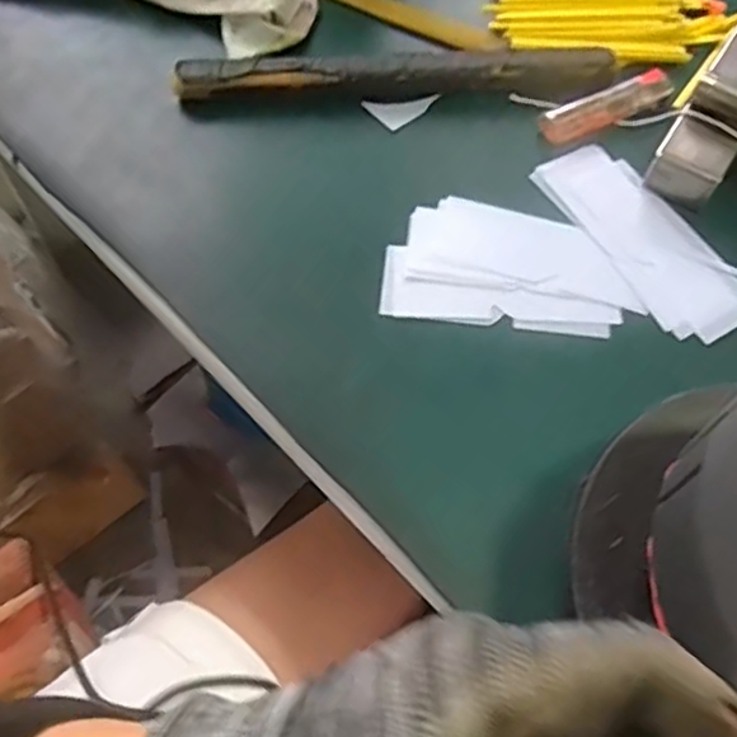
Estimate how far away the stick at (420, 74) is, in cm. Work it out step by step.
Endpoints: (175, 79), (615, 74)
Real span: about 26.6 cm
Apparent span = sqrt((615 - 175)^2 + (79 - 74)^2) = 440 px
Focal length: about 780 px
Depth = focal length * real span / apparent span = 780 * 26.6 / 440 = 47.2 cm
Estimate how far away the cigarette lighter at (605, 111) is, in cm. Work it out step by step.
Endpoints: (541, 134), (670, 82)
Real span: about 8.4 cm
Apparent span = sqrt((670 - 541)^2 + (134 - 82)^2) = 139 px
Depth = focal length * real span / apparent span = 780 * 8.4 / 139 = 47.1 cm
